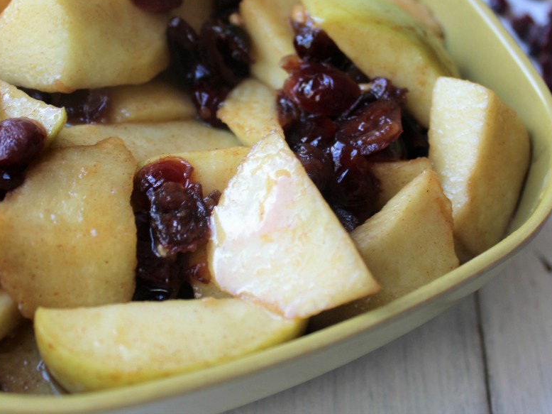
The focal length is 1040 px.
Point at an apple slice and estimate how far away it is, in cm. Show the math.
Pixel: (152, 339)
Edge pixels: (40, 349), (303, 324)
Span in the image = √((303 - 40)² + (349 - 324)²) = 264 px
Actual span ≈ 5.0 cm
Depth = focal length × actual span / span in the image = 1040 × 5.0 / 264 = 19.7 cm
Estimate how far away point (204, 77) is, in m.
0.261
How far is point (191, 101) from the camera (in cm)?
26.3
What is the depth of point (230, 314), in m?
0.203
